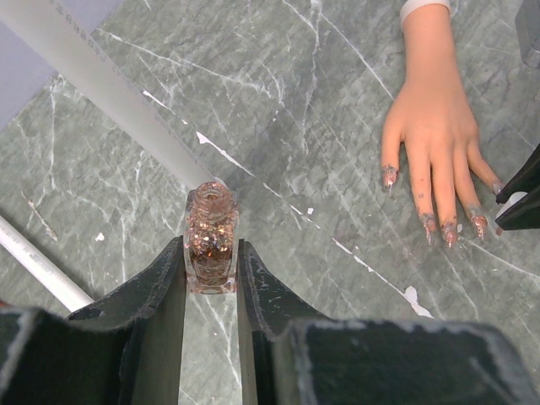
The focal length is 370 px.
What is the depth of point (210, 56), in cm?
49.1
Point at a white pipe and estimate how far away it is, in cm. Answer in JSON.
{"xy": [38, 18], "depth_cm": 15.6}
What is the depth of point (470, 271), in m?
0.336
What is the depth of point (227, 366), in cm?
37.0
